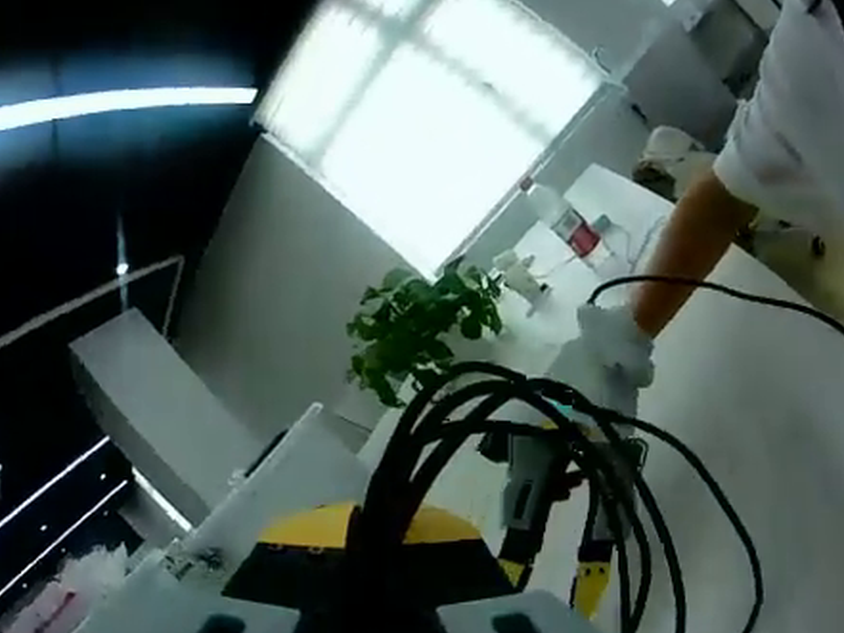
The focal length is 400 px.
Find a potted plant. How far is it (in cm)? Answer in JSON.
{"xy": [425, 327], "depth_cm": 96.0}
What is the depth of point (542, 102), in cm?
203.1
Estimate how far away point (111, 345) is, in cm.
269.8
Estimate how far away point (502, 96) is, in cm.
211.8
